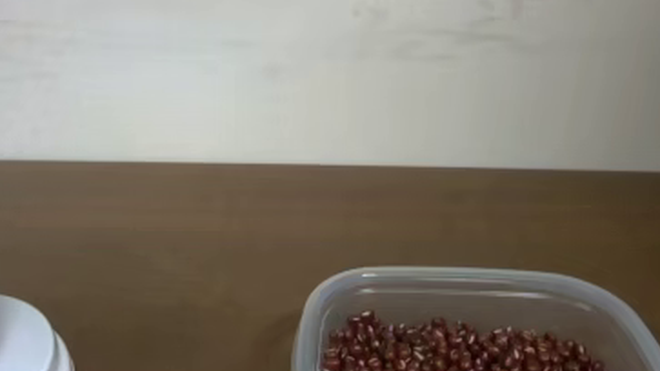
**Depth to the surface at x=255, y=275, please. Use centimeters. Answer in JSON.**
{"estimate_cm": 44.1}

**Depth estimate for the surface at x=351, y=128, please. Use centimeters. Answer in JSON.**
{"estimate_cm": 61.3}

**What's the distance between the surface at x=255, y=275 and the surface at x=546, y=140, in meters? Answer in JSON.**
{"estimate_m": 0.342}

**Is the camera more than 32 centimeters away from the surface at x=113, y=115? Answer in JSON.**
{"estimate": true}

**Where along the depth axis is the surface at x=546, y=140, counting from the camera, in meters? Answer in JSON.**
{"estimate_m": 0.610}

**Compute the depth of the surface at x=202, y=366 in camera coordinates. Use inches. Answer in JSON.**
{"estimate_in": 13.8}

